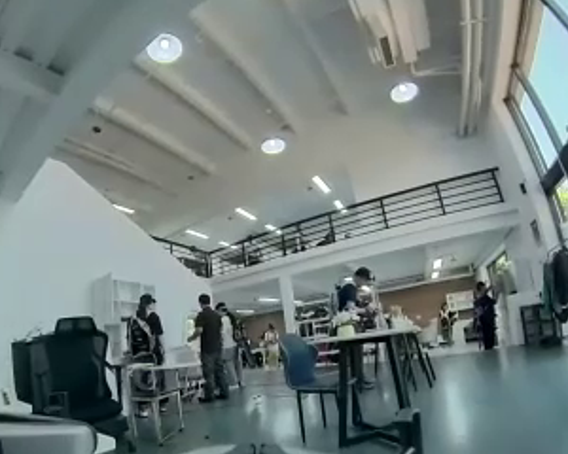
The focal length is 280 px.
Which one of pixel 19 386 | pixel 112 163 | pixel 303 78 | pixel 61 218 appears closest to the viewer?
pixel 19 386

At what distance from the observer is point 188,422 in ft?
7.665

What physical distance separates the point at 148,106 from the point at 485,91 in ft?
22.550

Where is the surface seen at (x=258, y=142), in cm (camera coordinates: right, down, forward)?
(-67.9, -233.3, 800.4)

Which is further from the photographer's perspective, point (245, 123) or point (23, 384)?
point (245, 123)

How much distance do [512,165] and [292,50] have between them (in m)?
4.537

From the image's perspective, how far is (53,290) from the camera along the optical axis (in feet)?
8.649

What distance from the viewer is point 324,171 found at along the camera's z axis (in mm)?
7791

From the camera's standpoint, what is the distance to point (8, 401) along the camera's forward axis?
130.9 centimetres

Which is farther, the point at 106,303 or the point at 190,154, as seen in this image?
the point at 190,154

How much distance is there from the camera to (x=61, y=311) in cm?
264.1

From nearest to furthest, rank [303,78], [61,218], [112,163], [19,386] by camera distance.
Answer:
[19,386] < [61,218] < [303,78] < [112,163]

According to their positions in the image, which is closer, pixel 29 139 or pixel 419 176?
pixel 29 139

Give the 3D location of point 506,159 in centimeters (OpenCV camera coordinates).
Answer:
(413.4, -147.3, 480.9)

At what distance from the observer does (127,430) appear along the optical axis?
75.23 inches

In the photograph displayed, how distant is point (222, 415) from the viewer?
2590 mm

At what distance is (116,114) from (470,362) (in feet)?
27.736

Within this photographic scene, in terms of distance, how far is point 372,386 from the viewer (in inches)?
122.59

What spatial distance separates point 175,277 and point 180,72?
418.9 centimetres

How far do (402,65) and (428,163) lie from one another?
2.126 metres

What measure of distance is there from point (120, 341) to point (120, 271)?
1.072 meters

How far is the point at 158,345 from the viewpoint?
9.730ft

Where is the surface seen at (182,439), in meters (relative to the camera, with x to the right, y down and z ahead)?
(-0.863, 1.762, 1.858)
